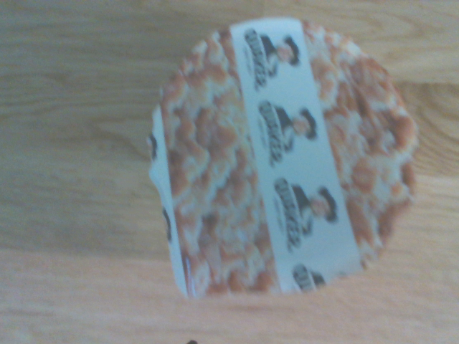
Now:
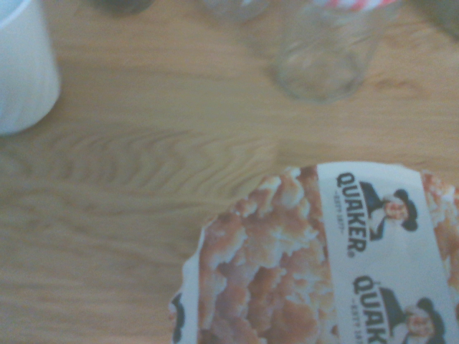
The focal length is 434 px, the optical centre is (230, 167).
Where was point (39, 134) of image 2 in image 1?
out of view
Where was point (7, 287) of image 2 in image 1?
[12, 38]
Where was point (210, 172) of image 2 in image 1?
out of view
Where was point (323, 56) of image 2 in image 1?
out of view
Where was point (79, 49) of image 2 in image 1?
out of view
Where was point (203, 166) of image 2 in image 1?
out of view
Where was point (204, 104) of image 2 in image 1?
out of view
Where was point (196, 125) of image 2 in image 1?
out of view
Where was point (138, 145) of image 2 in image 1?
out of view
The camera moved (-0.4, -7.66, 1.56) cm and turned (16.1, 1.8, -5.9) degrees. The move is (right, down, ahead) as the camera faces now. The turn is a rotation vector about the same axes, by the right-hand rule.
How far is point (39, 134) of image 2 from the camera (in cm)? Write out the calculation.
Match in image 1: out of view, so can't triangulate
Depth ~ 28.3 cm
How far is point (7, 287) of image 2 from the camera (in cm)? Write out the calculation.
Match in image 1: (12, 38)
Lens distortion: small
Without the rotation = (12, 38) rotated by (-16.1, -1.8, 5.9) degrees = (14, 141)
Disparity in y = 141 - 287 = -146 px
Pixels from centre = 141 - 167 = -26 px
Depth = (focal length * move down - pixels from centre * move ahead) / disparity = (434 * (-7.66) - (-26) * 1.56) / (-146) = (-3324.44 - (-40.56)) / (-146) = -3283.88 / (-146) = 22.5 cm
